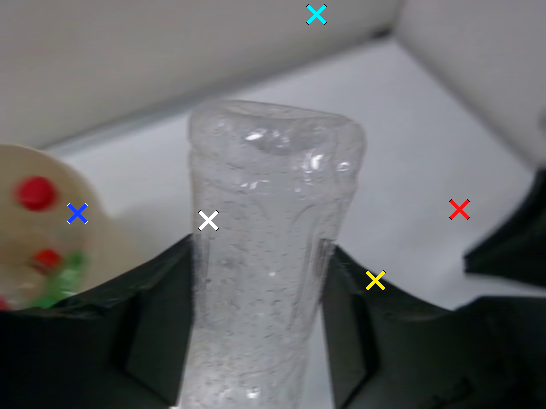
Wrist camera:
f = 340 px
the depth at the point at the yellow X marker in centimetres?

9.4

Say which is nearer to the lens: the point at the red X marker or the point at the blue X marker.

point at the blue X marker

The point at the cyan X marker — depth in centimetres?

67.7

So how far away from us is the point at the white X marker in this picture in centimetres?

12.5

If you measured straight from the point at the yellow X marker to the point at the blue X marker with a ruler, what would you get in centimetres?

32.3

